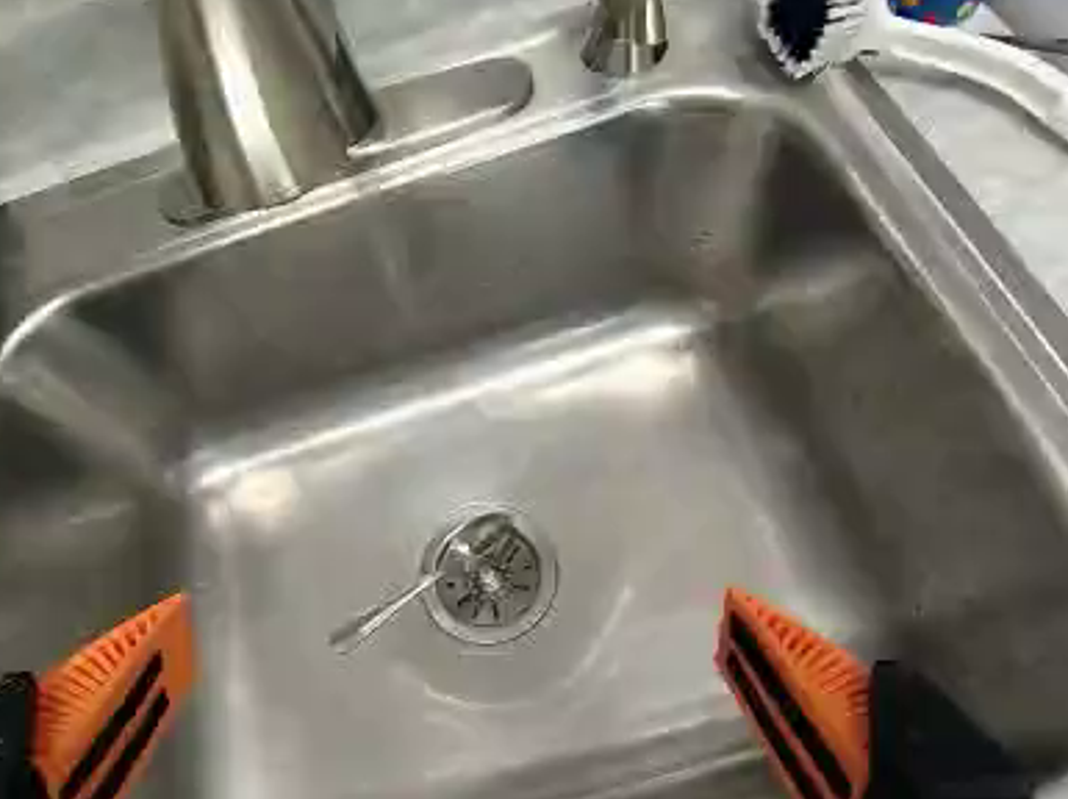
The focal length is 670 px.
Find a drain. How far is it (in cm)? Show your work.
Location: (489, 595)
Endpoints: (434, 621), (542, 539)
Apparent span = sqrt((542 - 434)^2 + (621 - 539)^2) = 136 px
Actual span: about 10.9 cm
Depth = focal length * actual span / apparent span = 670 * 10.9 / 136 = 53.7 cm
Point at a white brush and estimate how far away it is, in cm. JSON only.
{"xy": [822, 9], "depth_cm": 36.2}
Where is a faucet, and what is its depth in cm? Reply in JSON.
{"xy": [278, 115], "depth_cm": 19.0}
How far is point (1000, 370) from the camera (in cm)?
31.3
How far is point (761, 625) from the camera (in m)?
0.156
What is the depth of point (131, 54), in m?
0.437
